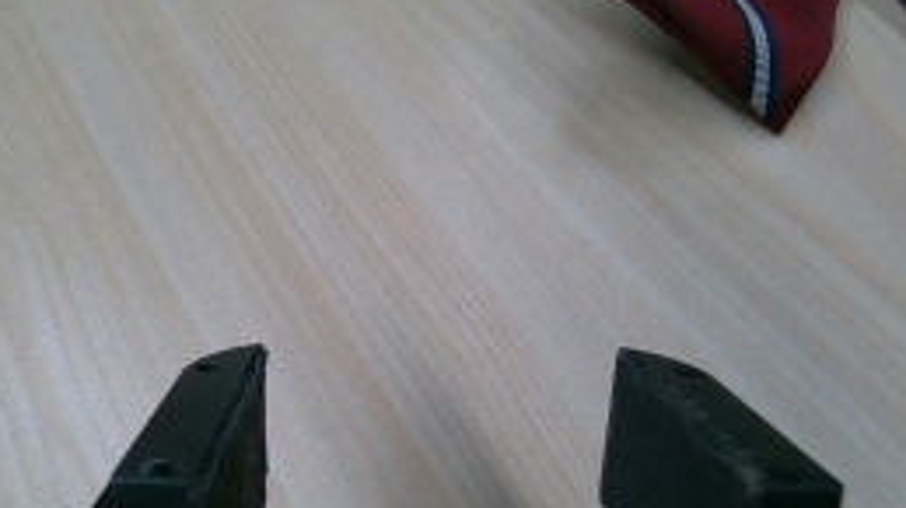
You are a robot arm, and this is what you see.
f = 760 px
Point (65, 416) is 0 millimetres above the table.
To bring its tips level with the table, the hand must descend 41 millimetres.
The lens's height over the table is 149 millimetres.
